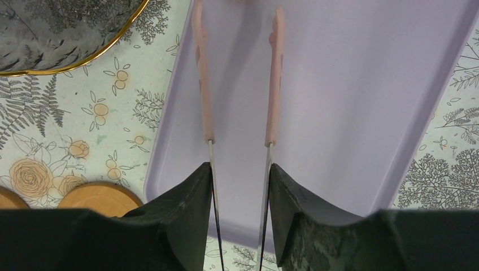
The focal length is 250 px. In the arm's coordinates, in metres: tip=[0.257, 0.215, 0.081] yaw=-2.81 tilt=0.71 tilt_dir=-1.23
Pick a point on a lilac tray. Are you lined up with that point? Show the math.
Lilac tray: pixel (371, 55)
Spot straight below the gripper: (241, 144)
Gap right in the picture: about 0.112 m
Gap up in the picture: about 0.078 m
Picture right, in the arm's axes = (cos(yaw), sin(yaw)) = (cos(-2.81), sin(-2.81)) = (-0.946, -0.326)
Picture up, in the arm's axes = (-sin(yaw), cos(yaw)) = (0.326, -0.946)
Move = gap right * picture right + gap up * picture up = 0.112 * (-0.946, -0.326) + 0.078 * (0.326, -0.946) = (-0.081, -0.110) m
Target = tip + move = (0.257, 0.215) + (-0.081, -0.110) = (0.176, 0.105) m
Length of the move = sqrt((-0.081)^2 + (-0.110)^2) = 0.137 m
Lined up (within 0.02 m)? 0.137 >= 0.02, so no
